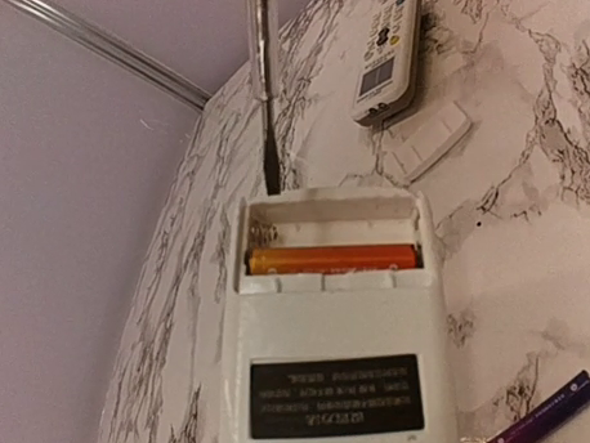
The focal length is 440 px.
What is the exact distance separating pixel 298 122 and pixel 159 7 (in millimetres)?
492

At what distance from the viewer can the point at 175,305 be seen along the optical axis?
45.6cm

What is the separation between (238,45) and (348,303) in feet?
2.48

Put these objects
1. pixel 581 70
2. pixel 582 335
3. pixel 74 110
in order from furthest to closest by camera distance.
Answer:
pixel 74 110 → pixel 581 70 → pixel 582 335

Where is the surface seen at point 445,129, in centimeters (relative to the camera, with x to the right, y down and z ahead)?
(8.2, -5.2, 22.9)

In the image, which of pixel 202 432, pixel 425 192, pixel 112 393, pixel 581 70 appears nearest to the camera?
pixel 581 70

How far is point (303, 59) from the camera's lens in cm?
49.0

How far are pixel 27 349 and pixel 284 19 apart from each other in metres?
0.65

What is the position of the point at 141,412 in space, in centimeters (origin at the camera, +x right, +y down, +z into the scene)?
(-16.9, 19.9, 41.6)

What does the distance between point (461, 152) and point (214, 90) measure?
29.19 inches

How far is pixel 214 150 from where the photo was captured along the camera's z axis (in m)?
0.61

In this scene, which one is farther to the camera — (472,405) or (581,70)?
(581,70)

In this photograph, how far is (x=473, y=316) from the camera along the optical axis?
16.5cm

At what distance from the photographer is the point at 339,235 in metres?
0.12

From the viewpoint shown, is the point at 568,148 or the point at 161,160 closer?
the point at 568,148

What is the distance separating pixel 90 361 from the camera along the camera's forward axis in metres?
0.60

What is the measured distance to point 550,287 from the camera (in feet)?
0.46

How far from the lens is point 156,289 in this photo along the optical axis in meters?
0.55

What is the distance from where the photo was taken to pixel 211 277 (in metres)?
0.40

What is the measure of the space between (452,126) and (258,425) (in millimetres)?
193

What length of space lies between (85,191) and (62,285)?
6.47 inches

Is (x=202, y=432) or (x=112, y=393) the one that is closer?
(x=202, y=432)

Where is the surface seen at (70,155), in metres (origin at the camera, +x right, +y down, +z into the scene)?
(-0.389, -0.120, 0.684)
